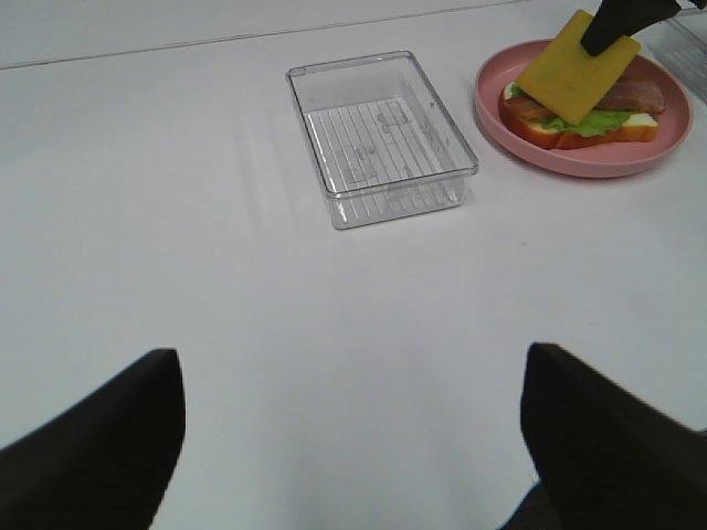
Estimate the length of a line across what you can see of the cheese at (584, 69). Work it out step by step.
Physical span ≈ 7.0 cm
Edges: (551, 42), (607, 89)
Span in the image = √((607 − 551)² + (89 − 42)²) = 73 px
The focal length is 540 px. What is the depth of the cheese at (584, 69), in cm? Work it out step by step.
Depth = focal length × physical span ÷ span in the image = 540 × 7.0 ÷ 73 = 51.8 cm
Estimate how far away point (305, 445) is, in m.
0.354
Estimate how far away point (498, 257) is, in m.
0.455
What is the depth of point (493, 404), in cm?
37.1
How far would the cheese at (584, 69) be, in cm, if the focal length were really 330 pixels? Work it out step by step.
Depth = focal length × physical span ÷ span in the image = 330 × 7.0 ÷ 73 = 31.6 cm
